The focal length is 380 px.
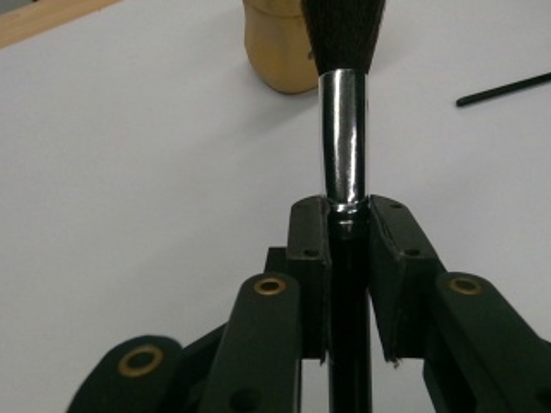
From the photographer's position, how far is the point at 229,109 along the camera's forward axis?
10.54 inches

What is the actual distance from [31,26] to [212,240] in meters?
0.324

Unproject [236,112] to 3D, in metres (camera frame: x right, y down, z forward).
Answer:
(-0.026, -0.066, 0.265)

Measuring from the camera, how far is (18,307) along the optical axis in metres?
0.219

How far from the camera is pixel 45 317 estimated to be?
0.213 metres

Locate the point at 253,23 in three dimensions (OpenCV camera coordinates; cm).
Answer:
(-1.3, -11.4, 23.4)

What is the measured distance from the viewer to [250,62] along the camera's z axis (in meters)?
0.263

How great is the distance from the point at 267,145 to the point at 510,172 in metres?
0.150

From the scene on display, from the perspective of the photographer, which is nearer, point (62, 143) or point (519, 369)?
point (519, 369)

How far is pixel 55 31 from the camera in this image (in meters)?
0.343

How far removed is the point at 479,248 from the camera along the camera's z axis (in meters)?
0.191

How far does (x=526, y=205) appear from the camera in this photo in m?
0.198

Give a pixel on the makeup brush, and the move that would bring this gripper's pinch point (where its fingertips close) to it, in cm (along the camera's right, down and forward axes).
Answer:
[343, 129], offset (-0.4, -2.5, -2.6)

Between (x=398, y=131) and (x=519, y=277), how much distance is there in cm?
11.2

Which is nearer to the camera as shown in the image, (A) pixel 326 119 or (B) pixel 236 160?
(A) pixel 326 119

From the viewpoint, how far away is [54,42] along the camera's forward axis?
0.336m

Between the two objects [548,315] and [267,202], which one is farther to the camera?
[267,202]
